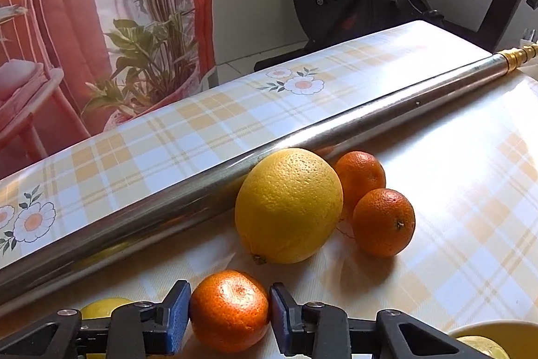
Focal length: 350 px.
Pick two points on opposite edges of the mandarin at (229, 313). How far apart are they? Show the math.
Real size ≈ 3.6 cm
Edge pixels: (229, 269), (229, 353)
Size in pixels = 353 − 269 = 84 px
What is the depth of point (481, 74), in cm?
28.2
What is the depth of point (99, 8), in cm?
53.3
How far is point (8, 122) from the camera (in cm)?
44.2
